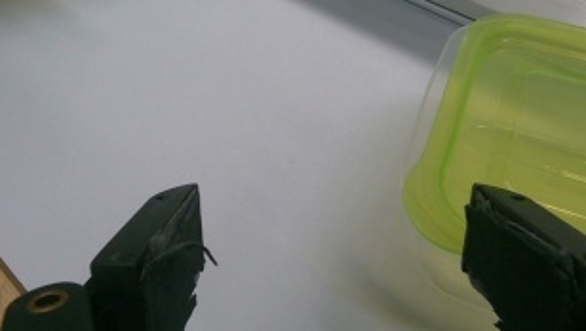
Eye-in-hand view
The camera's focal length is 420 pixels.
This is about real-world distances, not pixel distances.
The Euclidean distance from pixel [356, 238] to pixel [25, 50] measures 214 millimeters.
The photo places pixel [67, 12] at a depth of 259 millimeters.
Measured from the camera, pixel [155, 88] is 218 millimeters away.
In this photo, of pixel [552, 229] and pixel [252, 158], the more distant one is pixel [252, 158].
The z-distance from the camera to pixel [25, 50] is 238 millimeters.
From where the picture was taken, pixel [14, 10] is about 261 millimeters away.
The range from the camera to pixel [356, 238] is 165 millimeters.
